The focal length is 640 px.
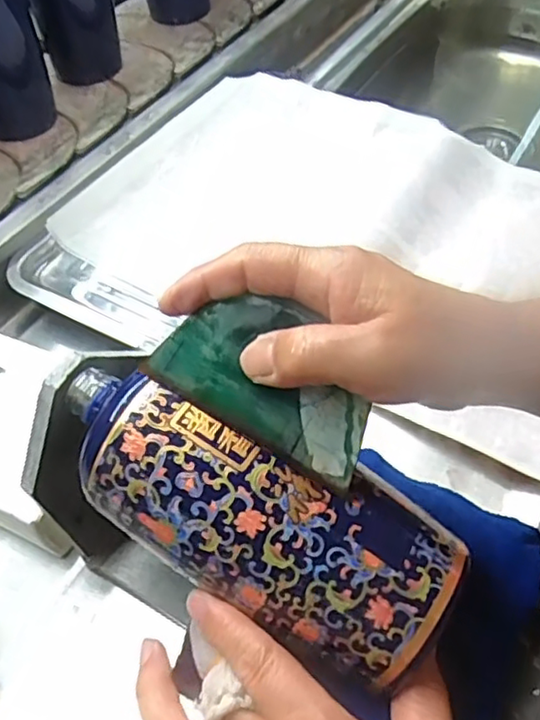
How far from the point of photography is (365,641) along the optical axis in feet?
0.786

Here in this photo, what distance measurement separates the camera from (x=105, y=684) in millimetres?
338

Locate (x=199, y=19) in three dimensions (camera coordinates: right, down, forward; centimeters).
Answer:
(-8.7, -42.2, 80.3)

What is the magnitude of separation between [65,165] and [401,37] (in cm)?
45.6

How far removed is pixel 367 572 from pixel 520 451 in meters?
0.180

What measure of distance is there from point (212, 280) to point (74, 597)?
0.733ft

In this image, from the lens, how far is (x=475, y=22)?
0.869 meters

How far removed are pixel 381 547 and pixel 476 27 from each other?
84.9 centimetres

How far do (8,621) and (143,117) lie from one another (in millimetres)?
473

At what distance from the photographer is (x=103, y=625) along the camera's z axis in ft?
1.170

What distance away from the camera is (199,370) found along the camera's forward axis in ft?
0.865

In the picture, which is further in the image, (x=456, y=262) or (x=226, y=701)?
(x=456, y=262)

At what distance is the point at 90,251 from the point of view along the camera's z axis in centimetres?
55.1

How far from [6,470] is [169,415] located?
0.166m

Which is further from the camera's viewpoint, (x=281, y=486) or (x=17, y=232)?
(x=17, y=232)

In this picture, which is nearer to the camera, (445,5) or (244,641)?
(244,641)

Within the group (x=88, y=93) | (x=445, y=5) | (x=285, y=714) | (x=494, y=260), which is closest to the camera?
(x=285, y=714)

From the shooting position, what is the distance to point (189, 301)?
26.1 centimetres

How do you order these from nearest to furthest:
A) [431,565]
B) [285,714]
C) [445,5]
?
[285,714] < [431,565] < [445,5]

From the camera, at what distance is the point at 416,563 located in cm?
24.6

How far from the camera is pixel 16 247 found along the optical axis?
529mm

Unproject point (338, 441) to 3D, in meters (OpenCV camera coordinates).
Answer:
(0.027, 0.033, 0.252)

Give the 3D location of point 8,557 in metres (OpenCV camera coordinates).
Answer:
(-0.161, 0.122, 0.387)
